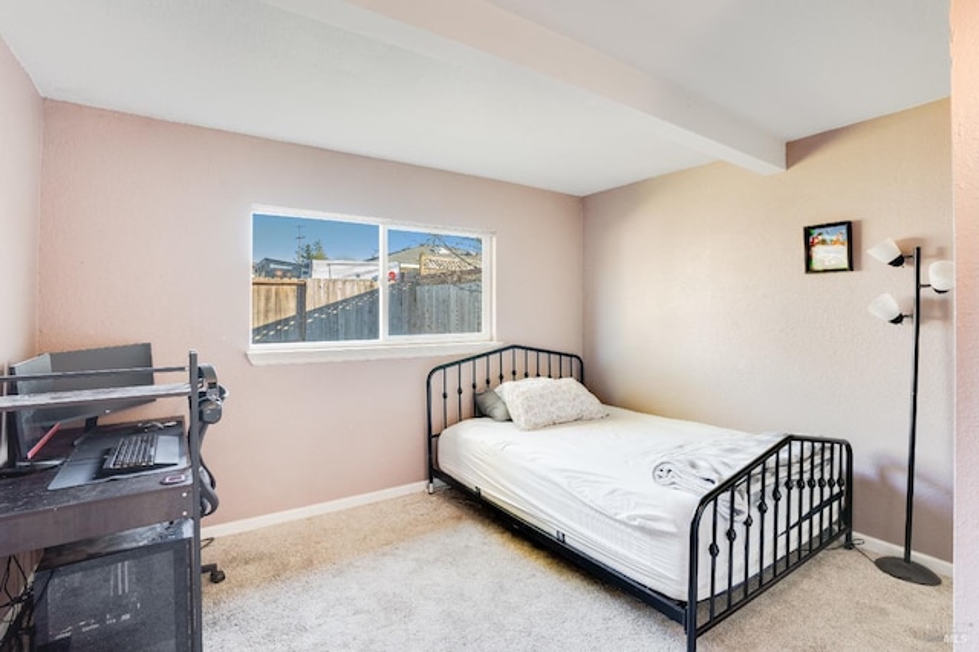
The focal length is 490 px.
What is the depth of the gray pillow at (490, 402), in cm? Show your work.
Edges: (475, 405), (506, 405)
Real size ≈ 23.0 cm
Apparent size = 506 − 475 = 31 px
Depth = focal length × real size / apparent size = 490 × 23.0 / 31 = 363.5 cm
